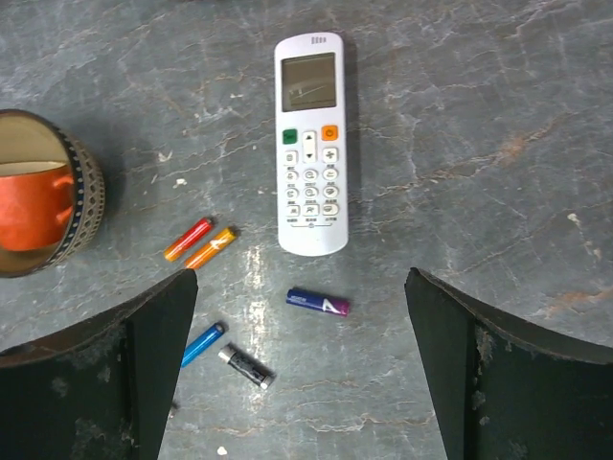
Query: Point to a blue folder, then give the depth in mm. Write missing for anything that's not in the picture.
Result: missing
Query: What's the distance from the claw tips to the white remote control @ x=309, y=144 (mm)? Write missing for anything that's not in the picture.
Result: About 117 millimeters.
